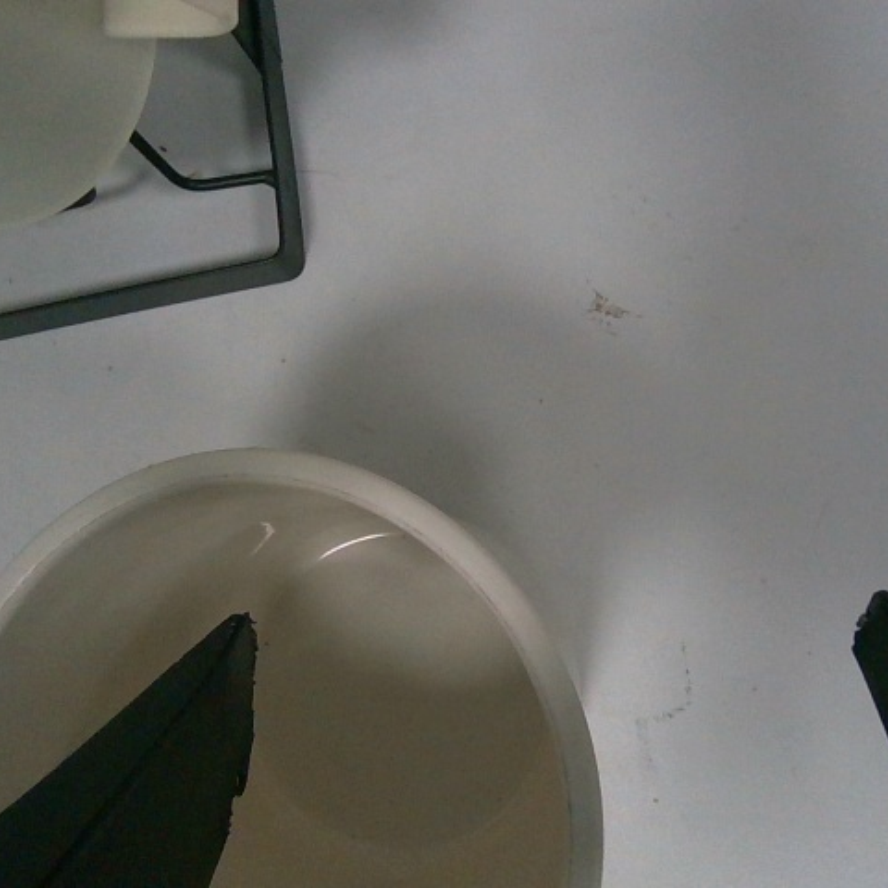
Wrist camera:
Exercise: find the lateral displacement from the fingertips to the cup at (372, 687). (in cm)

Left 3.1 centimeters

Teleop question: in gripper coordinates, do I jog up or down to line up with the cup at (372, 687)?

Down

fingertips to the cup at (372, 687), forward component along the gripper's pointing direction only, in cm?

5.1 centimeters

